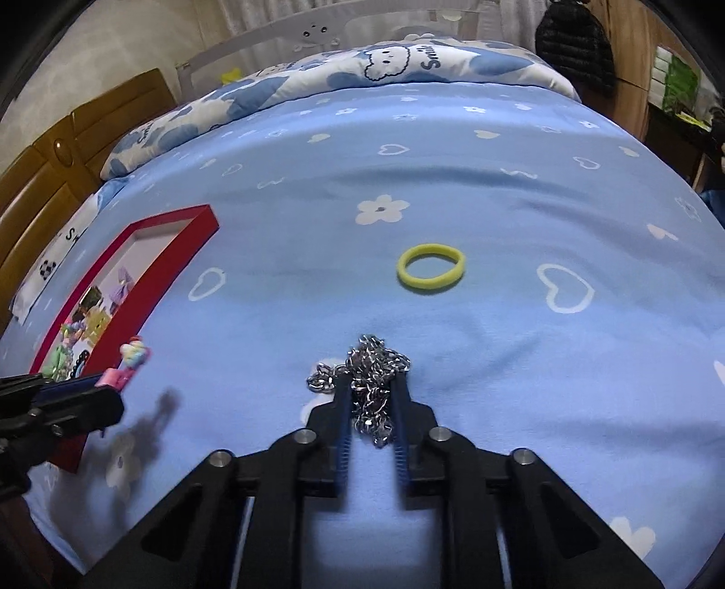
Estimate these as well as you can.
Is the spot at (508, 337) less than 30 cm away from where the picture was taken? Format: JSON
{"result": true}
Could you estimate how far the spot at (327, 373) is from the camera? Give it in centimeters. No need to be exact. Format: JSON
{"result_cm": 12}
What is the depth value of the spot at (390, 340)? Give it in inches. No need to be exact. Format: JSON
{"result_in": 5}
